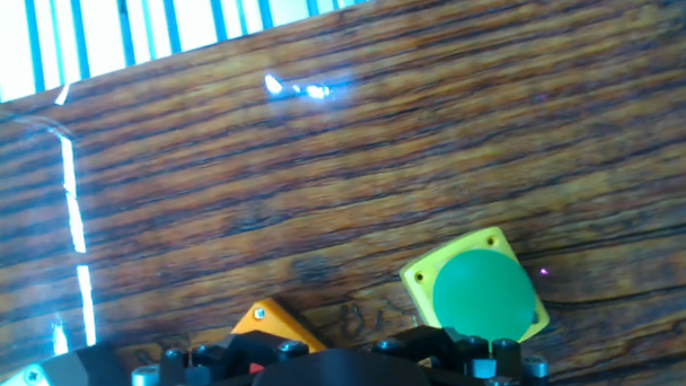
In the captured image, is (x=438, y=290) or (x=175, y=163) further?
(x=175, y=163)

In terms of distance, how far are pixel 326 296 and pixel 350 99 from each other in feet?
0.519

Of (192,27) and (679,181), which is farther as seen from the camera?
(192,27)

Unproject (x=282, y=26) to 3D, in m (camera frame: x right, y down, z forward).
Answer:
(-0.050, -0.139, 0.427)

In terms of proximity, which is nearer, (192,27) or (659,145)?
(659,145)

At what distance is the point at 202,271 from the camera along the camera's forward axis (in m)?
0.404

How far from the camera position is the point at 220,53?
1.399 ft

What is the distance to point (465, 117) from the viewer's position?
407 mm

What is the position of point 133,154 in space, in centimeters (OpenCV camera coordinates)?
(-17.1, -3.2, 42.0)

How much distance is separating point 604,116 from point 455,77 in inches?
4.73

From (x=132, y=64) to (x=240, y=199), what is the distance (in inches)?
5.82

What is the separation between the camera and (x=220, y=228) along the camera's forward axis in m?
0.408

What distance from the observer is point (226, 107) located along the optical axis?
1.379 feet

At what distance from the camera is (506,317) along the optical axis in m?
0.305

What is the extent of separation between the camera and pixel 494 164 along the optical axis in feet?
1.316

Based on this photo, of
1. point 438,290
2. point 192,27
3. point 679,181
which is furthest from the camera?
point 192,27

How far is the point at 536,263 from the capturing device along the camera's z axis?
38.9 cm

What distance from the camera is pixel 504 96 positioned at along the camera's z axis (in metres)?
0.407

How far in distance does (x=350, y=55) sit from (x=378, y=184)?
110 millimetres

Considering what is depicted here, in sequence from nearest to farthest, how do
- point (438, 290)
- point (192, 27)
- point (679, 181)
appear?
point (438, 290)
point (679, 181)
point (192, 27)

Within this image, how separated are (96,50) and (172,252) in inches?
7.25

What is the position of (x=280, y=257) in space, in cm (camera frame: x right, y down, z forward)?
(-4.9, 5.1, 40.2)

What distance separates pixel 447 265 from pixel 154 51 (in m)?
0.301
